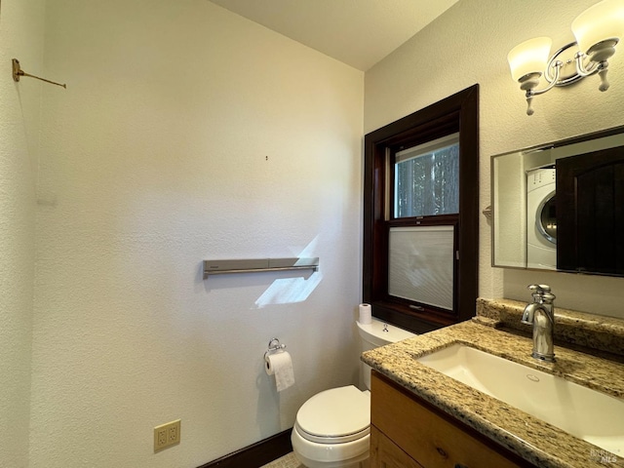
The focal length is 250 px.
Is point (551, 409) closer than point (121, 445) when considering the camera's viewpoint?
Yes

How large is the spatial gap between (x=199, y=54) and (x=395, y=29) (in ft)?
3.62

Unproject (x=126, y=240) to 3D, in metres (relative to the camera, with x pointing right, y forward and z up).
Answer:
(-0.83, 1.14, -0.03)

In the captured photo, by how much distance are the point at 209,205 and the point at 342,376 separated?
1415 mm

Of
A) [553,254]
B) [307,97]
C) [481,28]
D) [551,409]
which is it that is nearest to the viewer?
[551,409]

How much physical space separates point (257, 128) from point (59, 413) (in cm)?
156

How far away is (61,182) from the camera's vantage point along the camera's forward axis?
103cm

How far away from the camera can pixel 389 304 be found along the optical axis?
172 cm

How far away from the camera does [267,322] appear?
1465mm

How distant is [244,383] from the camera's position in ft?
4.59

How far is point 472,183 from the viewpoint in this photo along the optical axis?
3.98ft

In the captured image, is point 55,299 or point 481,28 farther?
point 481,28

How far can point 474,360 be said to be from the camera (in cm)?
90

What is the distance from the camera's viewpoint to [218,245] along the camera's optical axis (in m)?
1.34

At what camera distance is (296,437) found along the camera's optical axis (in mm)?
1139

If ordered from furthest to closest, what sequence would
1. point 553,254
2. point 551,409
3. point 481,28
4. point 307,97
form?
point 307,97
point 481,28
point 553,254
point 551,409

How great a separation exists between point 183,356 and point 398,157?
5.80ft

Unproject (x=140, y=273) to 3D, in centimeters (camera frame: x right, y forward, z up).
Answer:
(-78, 117, -18)

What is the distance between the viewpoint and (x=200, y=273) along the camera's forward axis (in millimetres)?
1298

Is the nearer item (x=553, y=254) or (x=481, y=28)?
(x=553, y=254)

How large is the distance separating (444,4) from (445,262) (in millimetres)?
1355

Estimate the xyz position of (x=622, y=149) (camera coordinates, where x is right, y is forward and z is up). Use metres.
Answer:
(1.00, 0.82, 0.27)

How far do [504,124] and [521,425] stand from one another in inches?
45.1
